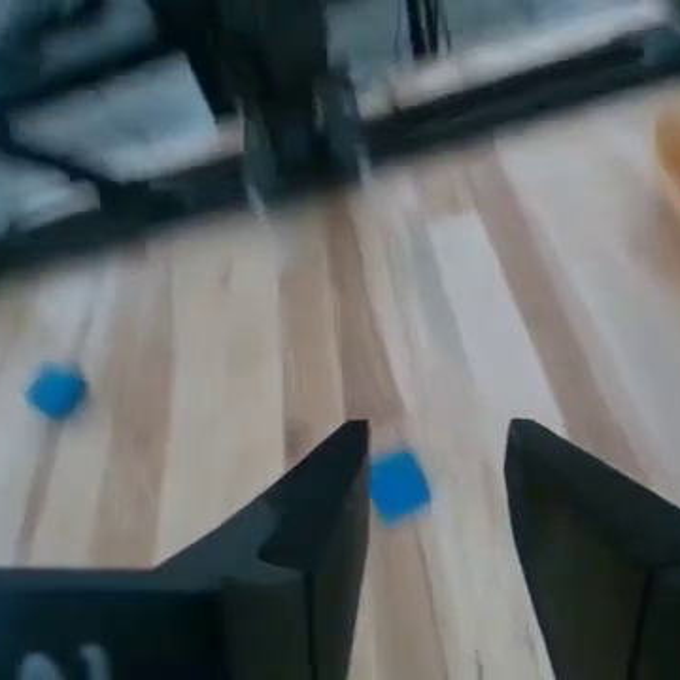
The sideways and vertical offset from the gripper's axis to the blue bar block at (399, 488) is 0 centimetres to the left and 15 centimetres down.
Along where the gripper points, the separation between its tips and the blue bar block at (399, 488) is 21 centimetres.
